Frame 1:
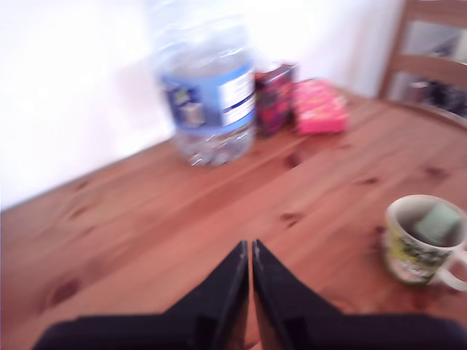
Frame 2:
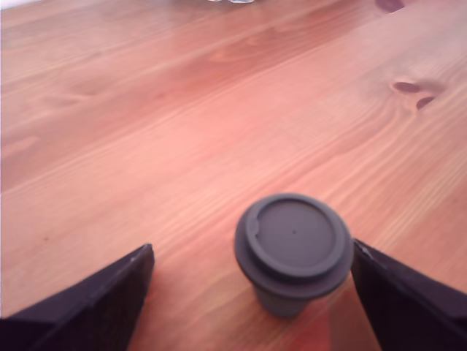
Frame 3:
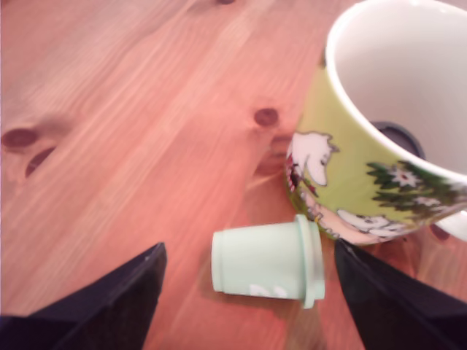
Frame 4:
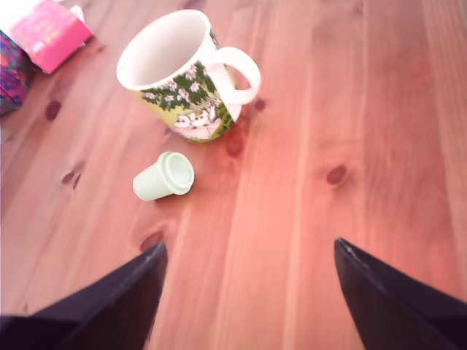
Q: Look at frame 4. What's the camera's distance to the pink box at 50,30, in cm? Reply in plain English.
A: Approximately 48.8 centimeters.
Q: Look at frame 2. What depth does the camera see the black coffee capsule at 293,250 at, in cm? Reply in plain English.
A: Maybe 9.6 centimeters.
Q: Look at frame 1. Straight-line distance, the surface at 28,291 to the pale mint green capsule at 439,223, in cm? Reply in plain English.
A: Looks like 51.2 centimeters.
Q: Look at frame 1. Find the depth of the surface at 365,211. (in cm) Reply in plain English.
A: It's 49.1 centimeters away.
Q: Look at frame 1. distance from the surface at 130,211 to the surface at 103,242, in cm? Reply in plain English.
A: Roughly 6.4 centimeters in a straight line.
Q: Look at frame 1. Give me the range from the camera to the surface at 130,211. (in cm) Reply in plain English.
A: That's 52.0 centimeters.
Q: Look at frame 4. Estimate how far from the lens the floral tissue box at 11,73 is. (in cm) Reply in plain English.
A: Looks like 47.2 centimeters.
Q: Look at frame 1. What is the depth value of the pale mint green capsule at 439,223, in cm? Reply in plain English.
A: Estimated at 38.9 centimeters.
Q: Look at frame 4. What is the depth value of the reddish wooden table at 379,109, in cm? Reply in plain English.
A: Around 24.2 centimeters.
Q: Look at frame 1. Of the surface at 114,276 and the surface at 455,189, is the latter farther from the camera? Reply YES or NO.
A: YES
